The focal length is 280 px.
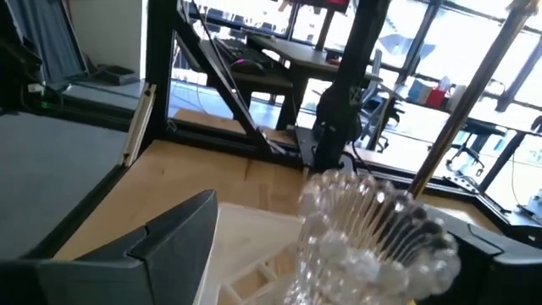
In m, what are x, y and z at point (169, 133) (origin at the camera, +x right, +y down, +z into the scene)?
(-0.207, -0.037, 0.531)

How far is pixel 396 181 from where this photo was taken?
610 millimetres

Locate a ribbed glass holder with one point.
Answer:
(372, 237)

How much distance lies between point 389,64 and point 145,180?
3.78 metres

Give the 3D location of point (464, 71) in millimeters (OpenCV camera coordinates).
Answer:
(2445, -1047, 3522)

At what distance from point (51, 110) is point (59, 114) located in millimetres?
15

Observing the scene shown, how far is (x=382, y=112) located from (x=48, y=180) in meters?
2.59

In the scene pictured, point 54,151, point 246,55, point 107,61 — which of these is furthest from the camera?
point 107,61

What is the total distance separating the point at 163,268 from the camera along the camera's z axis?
0.209 feet

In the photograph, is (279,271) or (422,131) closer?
(279,271)

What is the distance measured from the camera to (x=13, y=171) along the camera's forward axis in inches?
55.55

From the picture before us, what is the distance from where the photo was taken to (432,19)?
3311mm

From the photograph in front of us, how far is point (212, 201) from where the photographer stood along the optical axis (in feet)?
0.32

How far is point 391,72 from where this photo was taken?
3.62m

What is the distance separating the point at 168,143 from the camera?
52.9 cm

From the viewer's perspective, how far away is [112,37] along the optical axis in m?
2.88

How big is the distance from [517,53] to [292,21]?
2884 millimetres

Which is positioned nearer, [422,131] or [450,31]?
[450,31]
